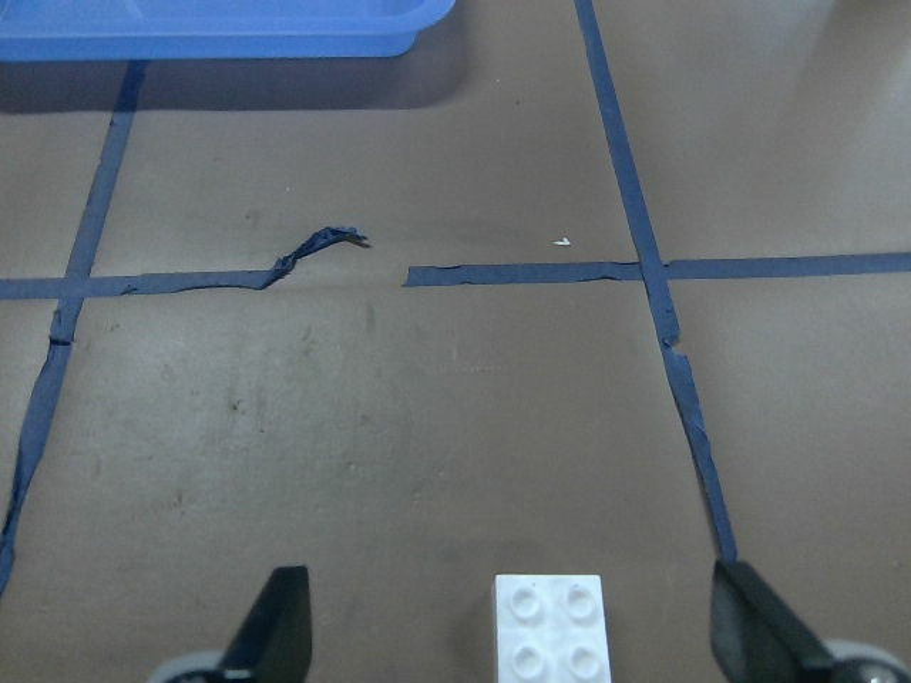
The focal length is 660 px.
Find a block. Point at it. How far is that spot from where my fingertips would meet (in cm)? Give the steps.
Where the fingertips would meet: pixel (508, 584), depth ~ 16.0 cm
Block: pixel (551, 625), depth ~ 18.6 cm
Forward = object depth - fingertip depth = 18.6 - 16.0 = 2.6 cm
Right of the fingertips ~ 1.4 cm
Down from the fingertips ~ 2.1 cm
Distance = sqrt(forward**2 + right**2 + down**2) = sqrt(2.6**2 + 1.4**2 + 2.1**2) = 3.6 cm
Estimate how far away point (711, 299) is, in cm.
27.1
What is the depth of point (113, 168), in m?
0.299
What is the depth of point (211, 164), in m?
0.304
